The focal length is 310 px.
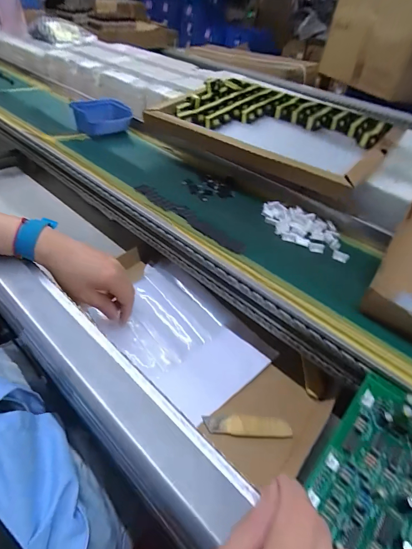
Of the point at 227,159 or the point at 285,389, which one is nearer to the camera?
the point at 285,389

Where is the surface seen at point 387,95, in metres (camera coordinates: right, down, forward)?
(0.747, -0.737, 1.301)

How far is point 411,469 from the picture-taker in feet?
0.789

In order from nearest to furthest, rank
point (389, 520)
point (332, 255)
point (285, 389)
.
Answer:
point (389, 520), point (285, 389), point (332, 255)

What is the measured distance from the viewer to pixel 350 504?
0.220 m

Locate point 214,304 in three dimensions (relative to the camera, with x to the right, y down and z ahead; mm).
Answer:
(12, 46, 470)

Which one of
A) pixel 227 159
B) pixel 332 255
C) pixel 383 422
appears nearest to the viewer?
pixel 383 422

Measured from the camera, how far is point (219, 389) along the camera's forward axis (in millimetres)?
376

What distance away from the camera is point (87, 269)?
0.368m

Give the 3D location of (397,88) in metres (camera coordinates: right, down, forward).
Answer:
(0.761, -0.741, 1.257)

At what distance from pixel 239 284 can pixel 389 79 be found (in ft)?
4.338

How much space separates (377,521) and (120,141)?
0.712 m

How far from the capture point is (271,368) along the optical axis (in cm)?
41.0

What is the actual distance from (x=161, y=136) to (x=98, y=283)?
0.417 m

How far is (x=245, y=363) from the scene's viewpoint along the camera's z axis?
40.6 cm

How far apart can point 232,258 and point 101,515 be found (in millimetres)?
306

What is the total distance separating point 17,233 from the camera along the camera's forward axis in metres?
0.348

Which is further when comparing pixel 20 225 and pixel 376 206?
pixel 376 206

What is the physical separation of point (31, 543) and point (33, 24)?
1.551 metres

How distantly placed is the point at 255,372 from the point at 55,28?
1.292 m

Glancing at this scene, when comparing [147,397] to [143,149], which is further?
[143,149]

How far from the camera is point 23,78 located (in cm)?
93.3

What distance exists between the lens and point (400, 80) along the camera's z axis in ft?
3.987
